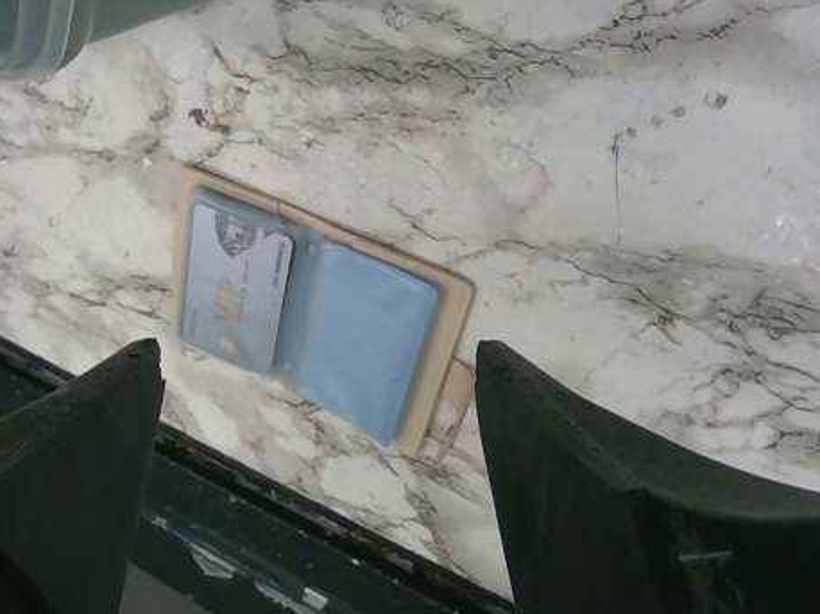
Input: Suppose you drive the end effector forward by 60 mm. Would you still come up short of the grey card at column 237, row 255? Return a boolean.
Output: true
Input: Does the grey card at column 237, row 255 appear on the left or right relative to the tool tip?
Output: left
